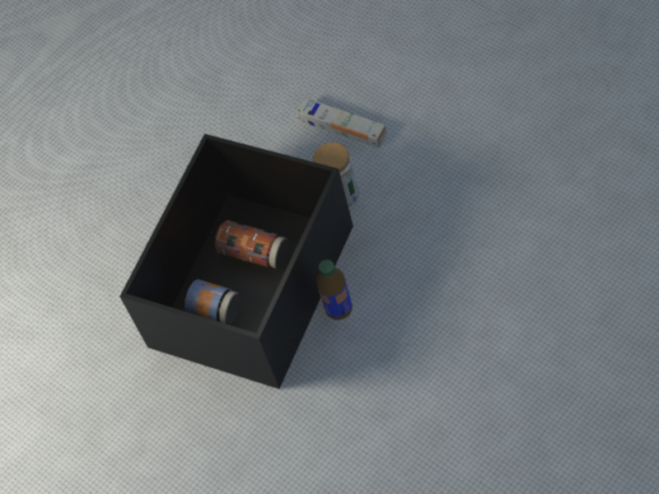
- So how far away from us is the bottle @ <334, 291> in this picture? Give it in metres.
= 2.97
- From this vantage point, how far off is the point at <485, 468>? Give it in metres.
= 2.86
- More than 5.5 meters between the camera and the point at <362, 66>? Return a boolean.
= False
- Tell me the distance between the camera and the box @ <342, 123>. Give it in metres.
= 3.28
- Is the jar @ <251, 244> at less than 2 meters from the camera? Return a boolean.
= False
